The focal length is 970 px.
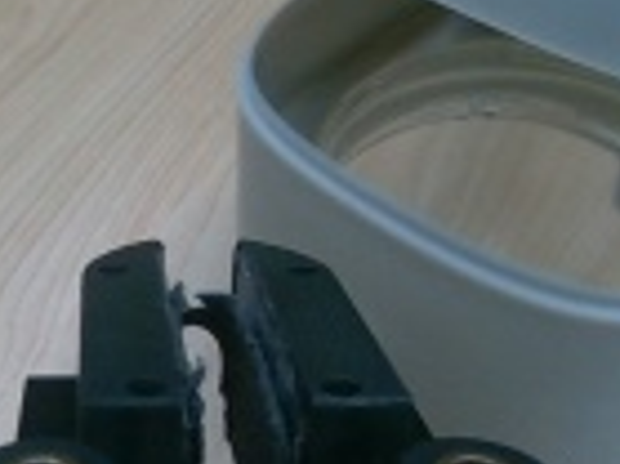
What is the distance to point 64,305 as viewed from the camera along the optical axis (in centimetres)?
23.9

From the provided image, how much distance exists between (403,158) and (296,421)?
0.638 ft

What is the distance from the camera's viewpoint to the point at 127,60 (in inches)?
12.11

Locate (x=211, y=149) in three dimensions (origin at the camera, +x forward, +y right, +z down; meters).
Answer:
(0.281, -0.029, -0.023)

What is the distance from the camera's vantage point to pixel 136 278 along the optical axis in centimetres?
10.7

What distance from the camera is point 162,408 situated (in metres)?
0.08

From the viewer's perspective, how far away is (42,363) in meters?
0.23

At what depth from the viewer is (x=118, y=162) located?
0.28m

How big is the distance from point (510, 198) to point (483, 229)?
13 mm

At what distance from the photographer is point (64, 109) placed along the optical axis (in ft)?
0.95

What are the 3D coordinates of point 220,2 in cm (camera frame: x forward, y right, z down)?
(33.0, -3.1, -7.5)

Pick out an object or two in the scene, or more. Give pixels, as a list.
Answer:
- clear square container [524, 319]

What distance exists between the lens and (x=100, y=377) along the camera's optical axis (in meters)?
0.09
